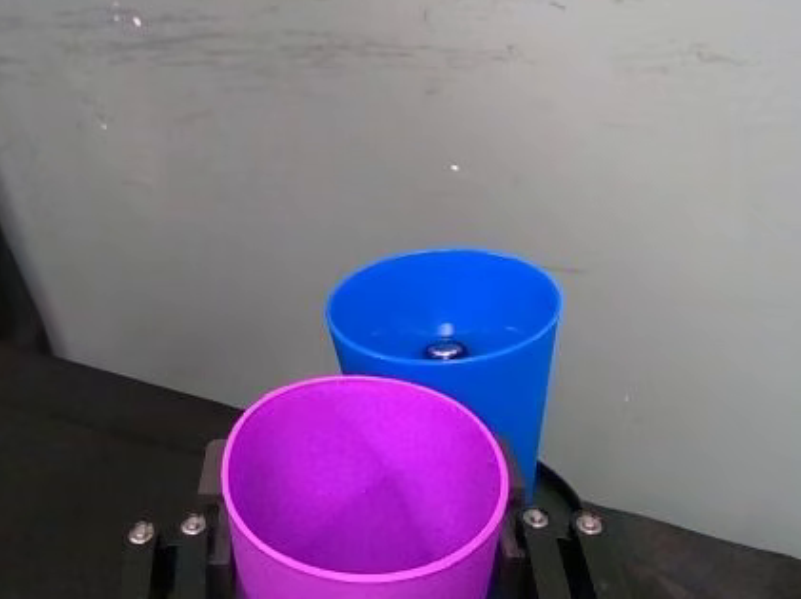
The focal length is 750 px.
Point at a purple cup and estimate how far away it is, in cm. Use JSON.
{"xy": [366, 483], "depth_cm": 15.6}
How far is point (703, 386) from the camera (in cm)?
62.8
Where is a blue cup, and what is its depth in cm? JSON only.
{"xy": [449, 322], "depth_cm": 23.3}
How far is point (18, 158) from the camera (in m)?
0.948
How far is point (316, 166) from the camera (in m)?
0.723
